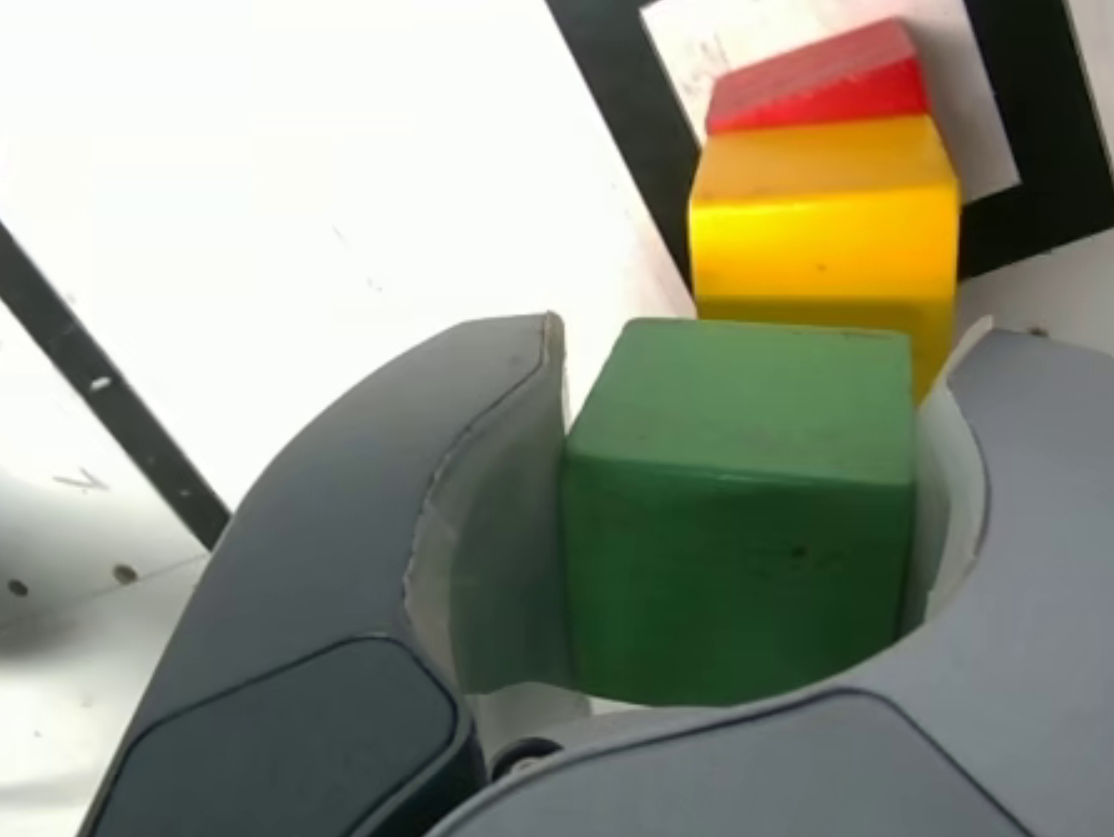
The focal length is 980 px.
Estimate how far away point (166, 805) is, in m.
0.065
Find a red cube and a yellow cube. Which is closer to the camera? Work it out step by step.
Red cube: pixel (820, 78), depth ≈ 18.1 cm
Yellow cube: pixel (820, 241), depth ≈ 15.0 cm
Compare the depths: 15.0 < 18.1
Answer: yellow cube
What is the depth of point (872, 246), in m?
0.148
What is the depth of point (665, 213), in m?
0.236
